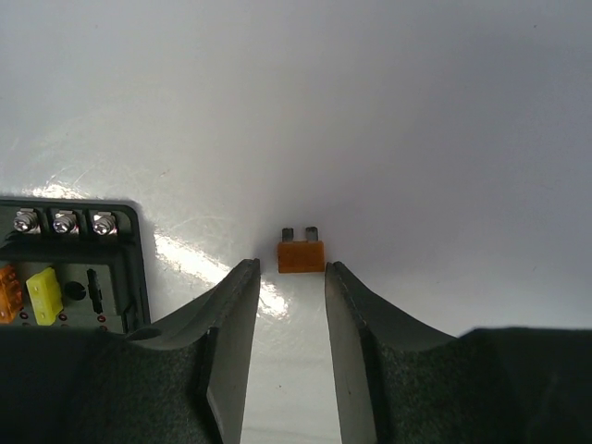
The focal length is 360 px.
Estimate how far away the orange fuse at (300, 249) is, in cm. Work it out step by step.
Actual size ~ 1.8 cm
Edge pixels: (278, 251), (323, 248)
Size in the image = sqrt((323 - 278)**2 + (251 - 248)**2) = 45 px
Depth = focal length * actual size / size in the image = 360 * 1.8 / 45 = 14.4 cm
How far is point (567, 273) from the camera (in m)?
0.154
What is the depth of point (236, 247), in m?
0.152
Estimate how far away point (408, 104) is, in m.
0.130
